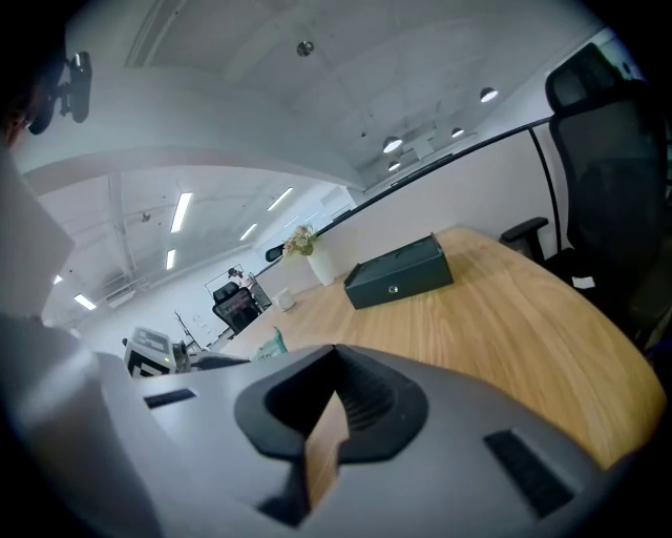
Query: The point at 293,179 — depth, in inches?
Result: Roughly 161.9 in
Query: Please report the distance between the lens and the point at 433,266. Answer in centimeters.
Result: Roughly 27.9 cm
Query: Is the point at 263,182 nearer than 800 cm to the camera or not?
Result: Yes
